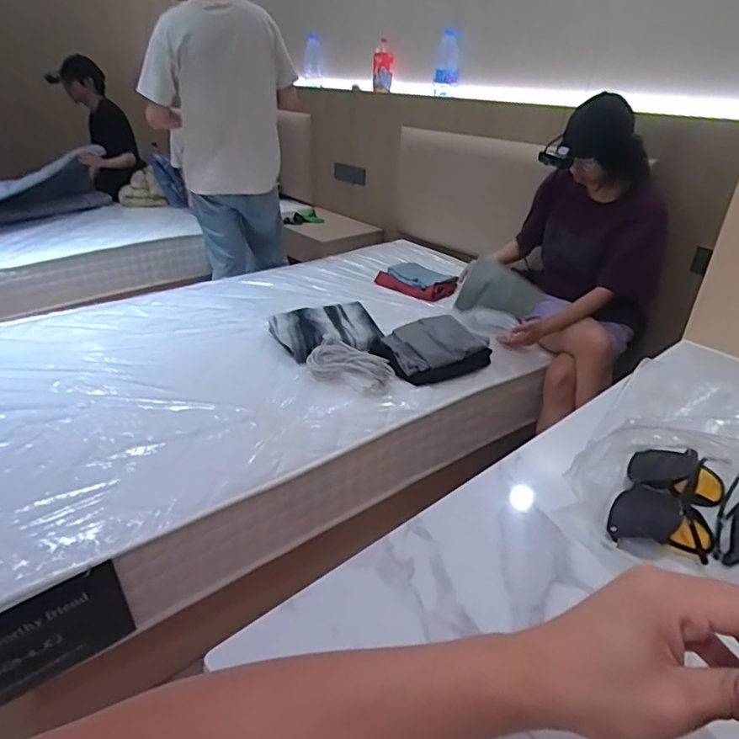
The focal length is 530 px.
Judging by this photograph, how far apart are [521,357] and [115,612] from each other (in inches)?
50.56

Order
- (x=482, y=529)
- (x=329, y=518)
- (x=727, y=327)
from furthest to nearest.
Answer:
(x=329, y=518), (x=727, y=327), (x=482, y=529)

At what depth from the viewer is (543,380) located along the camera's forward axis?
1715 millimetres

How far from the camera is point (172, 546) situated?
1.039 m

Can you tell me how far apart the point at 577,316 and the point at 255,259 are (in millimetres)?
1489

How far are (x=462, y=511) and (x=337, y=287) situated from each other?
170.7cm

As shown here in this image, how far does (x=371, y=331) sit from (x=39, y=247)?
5.784 feet

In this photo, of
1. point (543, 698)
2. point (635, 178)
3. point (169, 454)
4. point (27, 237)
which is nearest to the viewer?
point (543, 698)

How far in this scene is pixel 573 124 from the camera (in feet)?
4.918

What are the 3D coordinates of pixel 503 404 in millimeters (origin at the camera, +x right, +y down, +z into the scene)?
(426, 111, 1671)

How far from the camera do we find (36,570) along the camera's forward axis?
911 millimetres

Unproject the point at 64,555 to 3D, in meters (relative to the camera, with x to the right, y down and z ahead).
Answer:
(-0.546, 0.333, 0.943)

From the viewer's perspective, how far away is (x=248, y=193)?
216.4cm

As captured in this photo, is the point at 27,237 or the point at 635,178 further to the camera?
the point at 27,237

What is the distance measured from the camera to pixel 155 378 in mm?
1488

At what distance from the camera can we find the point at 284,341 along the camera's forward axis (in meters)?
1.576

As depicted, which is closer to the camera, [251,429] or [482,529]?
[482,529]

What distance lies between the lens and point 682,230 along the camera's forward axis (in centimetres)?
189.4

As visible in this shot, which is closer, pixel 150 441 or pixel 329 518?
pixel 150 441

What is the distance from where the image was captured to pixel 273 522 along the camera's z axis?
1205mm

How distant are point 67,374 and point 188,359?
323 millimetres

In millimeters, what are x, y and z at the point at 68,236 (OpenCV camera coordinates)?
(-1417, -624, 2482)

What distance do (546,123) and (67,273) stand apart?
7.472ft
